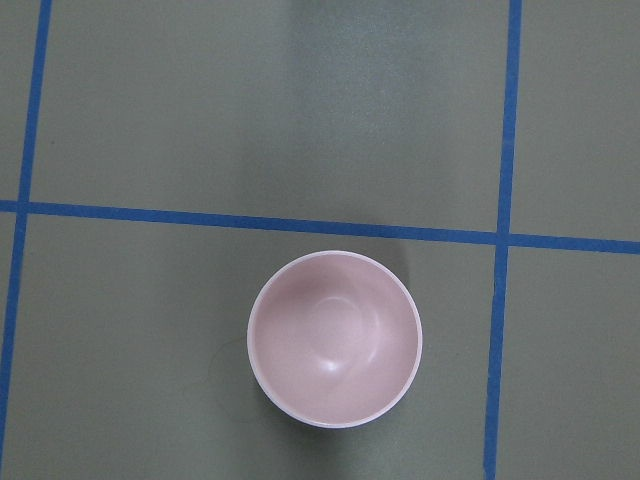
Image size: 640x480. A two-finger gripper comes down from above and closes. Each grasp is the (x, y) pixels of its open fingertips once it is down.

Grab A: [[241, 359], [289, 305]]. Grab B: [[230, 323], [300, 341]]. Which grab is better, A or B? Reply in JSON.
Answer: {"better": "B", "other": "slips"}

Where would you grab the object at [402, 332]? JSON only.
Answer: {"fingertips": [[368, 334], [430, 340]]}

